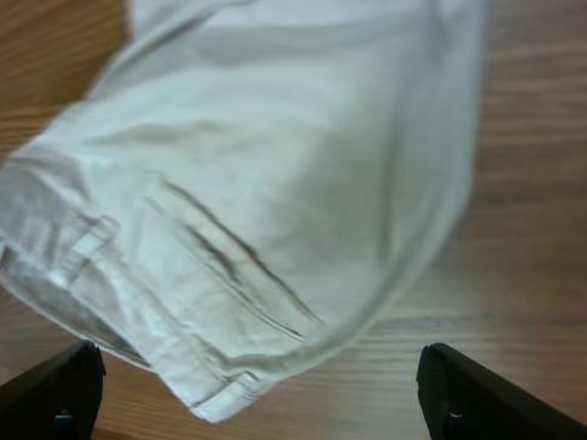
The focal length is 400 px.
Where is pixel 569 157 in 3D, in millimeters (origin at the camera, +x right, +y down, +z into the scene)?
(154, -35, 234)

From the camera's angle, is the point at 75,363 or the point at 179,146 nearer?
the point at 75,363

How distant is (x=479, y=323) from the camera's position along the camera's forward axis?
27.8 cm

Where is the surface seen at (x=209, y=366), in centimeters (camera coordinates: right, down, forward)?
(-7.3, 12.6, 33.8)

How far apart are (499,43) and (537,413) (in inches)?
8.57

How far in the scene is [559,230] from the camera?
0.248 metres

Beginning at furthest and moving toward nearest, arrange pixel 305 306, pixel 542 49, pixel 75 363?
pixel 305 306 → pixel 542 49 → pixel 75 363

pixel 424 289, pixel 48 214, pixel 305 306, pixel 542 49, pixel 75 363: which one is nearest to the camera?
pixel 75 363

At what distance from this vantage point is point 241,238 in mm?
294

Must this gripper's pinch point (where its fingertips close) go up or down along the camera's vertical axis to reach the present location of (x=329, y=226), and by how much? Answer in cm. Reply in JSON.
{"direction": "up", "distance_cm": 3.0}

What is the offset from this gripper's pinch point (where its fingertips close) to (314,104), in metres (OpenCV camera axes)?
(0.022, -0.108, 0.161)

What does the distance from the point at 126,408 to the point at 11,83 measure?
33.3cm

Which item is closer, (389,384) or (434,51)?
(434,51)

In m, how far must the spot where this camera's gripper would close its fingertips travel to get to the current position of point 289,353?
0.237

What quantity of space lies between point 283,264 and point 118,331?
0.573ft

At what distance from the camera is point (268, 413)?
1.158 feet

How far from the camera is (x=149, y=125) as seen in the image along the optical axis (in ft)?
0.932

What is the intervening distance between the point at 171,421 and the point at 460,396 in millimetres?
386

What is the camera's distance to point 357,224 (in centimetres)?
27.6

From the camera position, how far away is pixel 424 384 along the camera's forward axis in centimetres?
9.6

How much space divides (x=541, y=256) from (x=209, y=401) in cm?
28.4

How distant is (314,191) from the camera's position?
0.272 meters

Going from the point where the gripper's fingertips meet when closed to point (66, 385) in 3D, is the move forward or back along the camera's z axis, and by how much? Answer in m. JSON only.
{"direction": "back", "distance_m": 0.020}

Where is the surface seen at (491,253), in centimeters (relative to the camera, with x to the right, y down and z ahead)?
(12.4, 2.1, 26.2)

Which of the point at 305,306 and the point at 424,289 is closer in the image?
the point at 424,289

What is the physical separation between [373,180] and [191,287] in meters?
0.165

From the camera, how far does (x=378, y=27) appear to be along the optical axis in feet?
0.773
